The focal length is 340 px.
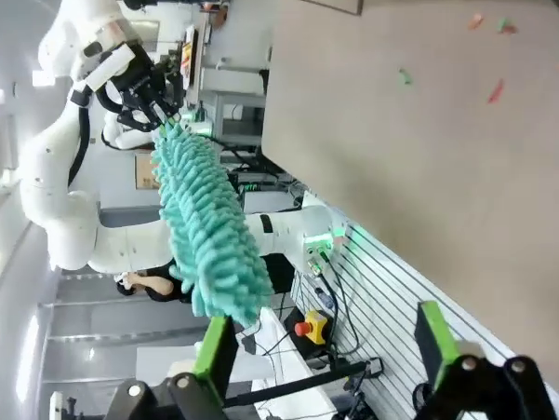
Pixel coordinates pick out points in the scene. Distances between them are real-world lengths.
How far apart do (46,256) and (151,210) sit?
2.047m

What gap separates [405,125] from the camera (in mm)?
465

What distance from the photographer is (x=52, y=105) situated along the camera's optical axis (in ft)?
11.576

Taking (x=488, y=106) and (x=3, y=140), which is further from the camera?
(x=3, y=140)

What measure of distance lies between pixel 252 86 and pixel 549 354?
2.990m

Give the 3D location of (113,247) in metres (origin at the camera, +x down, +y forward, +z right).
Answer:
(0.084, 0.706, -0.383)

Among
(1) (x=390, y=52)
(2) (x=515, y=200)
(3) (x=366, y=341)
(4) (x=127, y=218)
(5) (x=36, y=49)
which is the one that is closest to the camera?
(2) (x=515, y=200)

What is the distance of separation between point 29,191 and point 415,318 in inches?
32.83

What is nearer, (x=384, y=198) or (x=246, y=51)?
(x=384, y=198)

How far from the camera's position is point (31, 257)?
2811mm

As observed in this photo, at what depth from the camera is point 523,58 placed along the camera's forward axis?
275 millimetres

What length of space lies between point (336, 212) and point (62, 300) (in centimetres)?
359.2

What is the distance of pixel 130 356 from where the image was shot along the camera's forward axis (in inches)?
110.99

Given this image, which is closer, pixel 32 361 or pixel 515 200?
pixel 515 200

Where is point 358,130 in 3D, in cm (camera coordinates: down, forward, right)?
(-14.1, 57.4, 14.0)

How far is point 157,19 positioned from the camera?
398.0cm

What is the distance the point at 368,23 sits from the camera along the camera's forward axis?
51.4 centimetres

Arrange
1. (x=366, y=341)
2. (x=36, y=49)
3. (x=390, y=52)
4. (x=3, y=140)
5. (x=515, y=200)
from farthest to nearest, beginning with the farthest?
(x=36, y=49) → (x=3, y=140) → (x=366, y=341) → (x=390, y=52) → (x=515, y=200)

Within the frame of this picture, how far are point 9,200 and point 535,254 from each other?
337.8cm

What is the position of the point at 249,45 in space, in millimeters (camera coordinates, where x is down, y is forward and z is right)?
(-1857, 3458, -341)

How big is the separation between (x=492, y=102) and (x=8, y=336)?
329.0 centimetres

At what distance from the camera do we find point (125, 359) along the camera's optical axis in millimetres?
2761

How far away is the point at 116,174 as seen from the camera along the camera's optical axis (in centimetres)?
478.2
